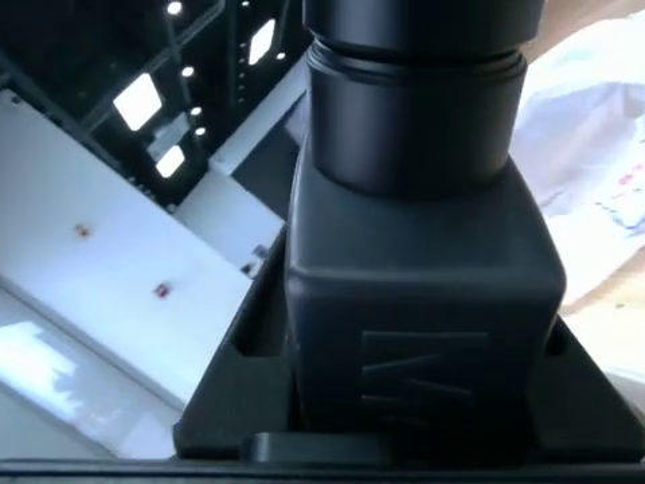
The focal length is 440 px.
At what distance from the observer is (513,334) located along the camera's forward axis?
5.9 cm

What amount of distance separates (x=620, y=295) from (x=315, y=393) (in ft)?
1.21

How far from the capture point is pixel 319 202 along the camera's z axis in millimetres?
66

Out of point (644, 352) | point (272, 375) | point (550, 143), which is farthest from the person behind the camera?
point (550, 143)

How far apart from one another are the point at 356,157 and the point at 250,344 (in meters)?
0.04

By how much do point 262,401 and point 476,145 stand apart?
53 mm

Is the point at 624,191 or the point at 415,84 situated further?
the point at 624,191

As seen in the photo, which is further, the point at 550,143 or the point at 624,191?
the point at 550,143

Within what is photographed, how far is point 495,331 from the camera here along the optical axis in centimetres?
5.9

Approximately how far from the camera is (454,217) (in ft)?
0.21

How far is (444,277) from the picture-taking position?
5.6 centimetres

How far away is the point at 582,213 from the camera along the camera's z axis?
0.40 metres

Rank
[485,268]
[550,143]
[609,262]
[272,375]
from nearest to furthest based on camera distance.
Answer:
1. [485,268]
2. [272,375]
3. [609,262]
4. [550,143]

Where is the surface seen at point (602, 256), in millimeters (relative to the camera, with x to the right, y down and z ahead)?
(243, 12, 367)

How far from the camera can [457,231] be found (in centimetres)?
6.1

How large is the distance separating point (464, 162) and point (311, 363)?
0.04m

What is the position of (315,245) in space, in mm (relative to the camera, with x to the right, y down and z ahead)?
(-1, 0, 59)

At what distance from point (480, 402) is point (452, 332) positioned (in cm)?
1.7

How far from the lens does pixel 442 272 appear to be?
56mm

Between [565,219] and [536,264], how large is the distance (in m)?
0.42

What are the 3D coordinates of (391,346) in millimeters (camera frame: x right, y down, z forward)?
(10, 14, 61)

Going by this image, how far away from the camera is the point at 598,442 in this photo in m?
0.06

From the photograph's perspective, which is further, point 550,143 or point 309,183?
point 550,143
